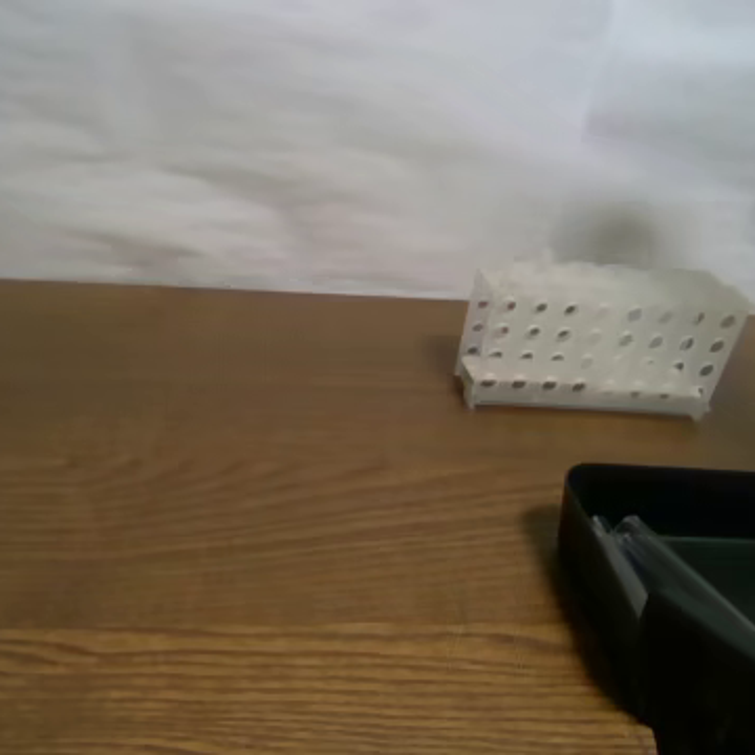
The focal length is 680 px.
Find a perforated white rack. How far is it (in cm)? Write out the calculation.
Location: (594, 336)
Edge pixels: (466, 331), (732, 345)
Apparent size = √((732 − 466)² + (345 − 331)²) = 266 px
Actual size ≈ 18.6 cm
Distance = focal length × actual size ÷ apparent size = 680 × 18.6 ÷ 266 = 47.5 cm
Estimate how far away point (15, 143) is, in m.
0.56
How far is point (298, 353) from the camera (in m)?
0.54
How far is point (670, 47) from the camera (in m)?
0.55
